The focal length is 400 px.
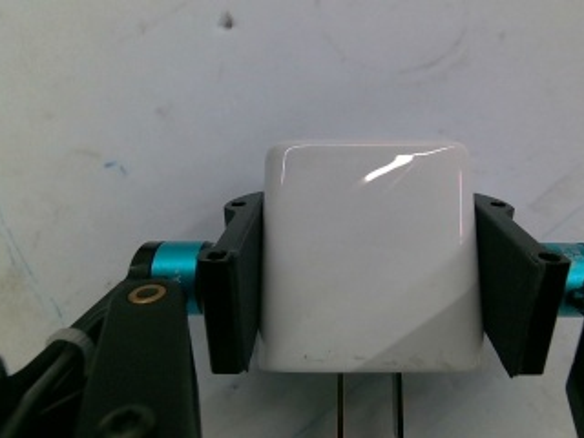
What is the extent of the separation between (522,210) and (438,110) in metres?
0.041

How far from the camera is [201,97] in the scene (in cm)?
13.3

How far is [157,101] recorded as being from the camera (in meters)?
0.134

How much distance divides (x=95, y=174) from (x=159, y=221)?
2.7 centimetres

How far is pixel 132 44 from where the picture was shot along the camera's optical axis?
141mm

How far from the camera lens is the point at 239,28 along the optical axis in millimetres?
139

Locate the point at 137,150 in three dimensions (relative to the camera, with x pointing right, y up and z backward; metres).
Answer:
(-0.049, 0.022, -0.130)

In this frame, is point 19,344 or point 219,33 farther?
point 219,33

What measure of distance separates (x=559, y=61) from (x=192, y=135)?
12.4 cm

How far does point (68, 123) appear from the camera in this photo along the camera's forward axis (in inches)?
5.33

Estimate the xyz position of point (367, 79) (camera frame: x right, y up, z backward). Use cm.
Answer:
(2.5, 4.6, -12.9)

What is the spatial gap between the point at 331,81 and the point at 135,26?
71mm

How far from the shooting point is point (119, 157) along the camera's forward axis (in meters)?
0.130

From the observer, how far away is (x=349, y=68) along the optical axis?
0.131 metres

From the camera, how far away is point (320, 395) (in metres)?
0.097
